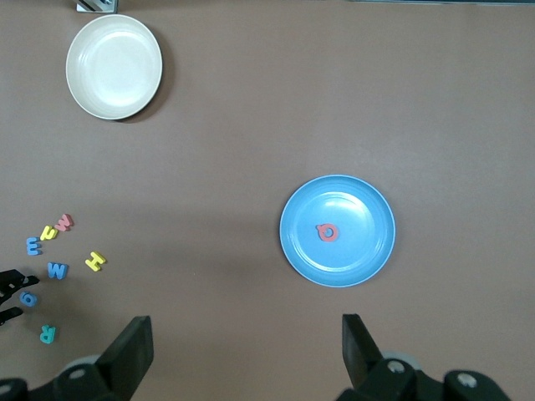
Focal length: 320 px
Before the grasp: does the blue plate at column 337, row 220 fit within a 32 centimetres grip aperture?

Yes

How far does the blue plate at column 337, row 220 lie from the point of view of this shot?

It's about 22.8 inches away.

